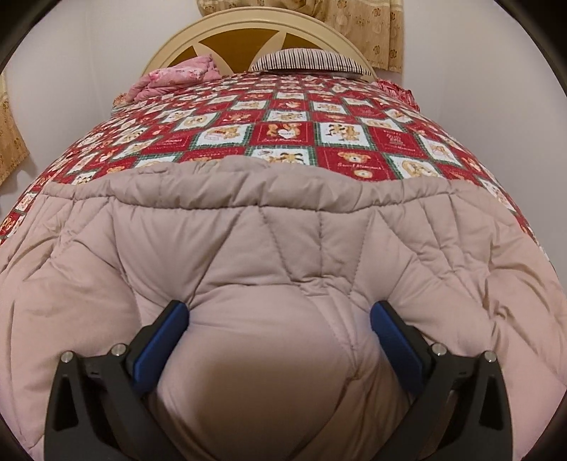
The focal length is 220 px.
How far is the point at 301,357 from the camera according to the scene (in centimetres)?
8.7

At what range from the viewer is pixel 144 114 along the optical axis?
1.825ft

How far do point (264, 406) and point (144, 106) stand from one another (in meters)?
1.088

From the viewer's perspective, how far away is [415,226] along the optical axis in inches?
5.20

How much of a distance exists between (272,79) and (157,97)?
59.6 cm

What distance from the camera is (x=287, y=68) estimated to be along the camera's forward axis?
91.4 centimetres

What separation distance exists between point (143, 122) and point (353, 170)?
0.586 m

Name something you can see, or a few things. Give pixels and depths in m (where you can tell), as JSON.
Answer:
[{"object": "large beige quilted padded coat", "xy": [283, 248], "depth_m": 0.127}, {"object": "pink folded blanket", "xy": [177, 76], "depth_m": 0.820}, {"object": "cream headboard", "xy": [255, 28]}, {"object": "striped pillow", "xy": [312, 59], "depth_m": 0.842}]

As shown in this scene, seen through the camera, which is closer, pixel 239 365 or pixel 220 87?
pixel 239 365

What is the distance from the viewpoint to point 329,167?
0.237 m

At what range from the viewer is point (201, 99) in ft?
1.867

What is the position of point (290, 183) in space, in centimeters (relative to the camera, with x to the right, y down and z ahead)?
(0.8, -3.8, 14.0)

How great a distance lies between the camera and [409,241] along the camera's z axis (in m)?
0.128

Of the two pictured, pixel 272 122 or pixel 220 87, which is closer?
pixel 272 122

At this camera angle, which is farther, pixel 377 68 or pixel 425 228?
pixel 377 68

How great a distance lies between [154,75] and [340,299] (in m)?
1.381

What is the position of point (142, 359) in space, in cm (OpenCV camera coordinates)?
(-5.2, 4.5, 6.3)

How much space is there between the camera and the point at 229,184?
0.448ft
